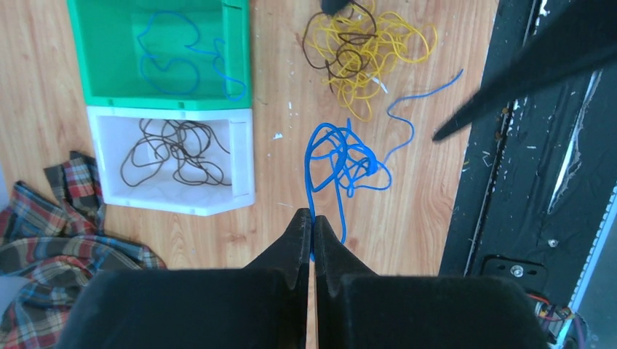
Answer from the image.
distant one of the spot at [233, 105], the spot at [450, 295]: the spot at [233, 105]
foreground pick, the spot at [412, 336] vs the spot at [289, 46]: the spot at [412, 336]
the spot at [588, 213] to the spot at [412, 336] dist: 17.1 inches
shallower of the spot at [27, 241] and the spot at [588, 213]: the spot at [588, 213]
